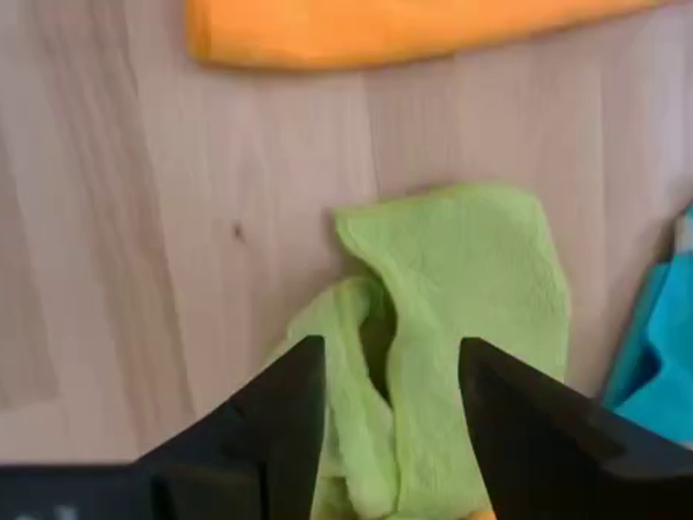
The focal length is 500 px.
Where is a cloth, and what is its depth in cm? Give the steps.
Position in the image: (453, 245)
Opposite edges: (404, 199), (460, 518)
Size in the image = √((460 − 404)² + (518 − 199)²) = 324 px
Physical size ≈ 14.6 cm
Distance = focal length × physical size / size in the image = 500 × 14.6 / 324 = 22.5 cm
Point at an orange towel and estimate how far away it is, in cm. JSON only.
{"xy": [246, 32], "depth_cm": 18.3}
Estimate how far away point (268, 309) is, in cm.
21.5
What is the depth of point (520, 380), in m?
0.083
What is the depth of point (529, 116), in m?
0.253
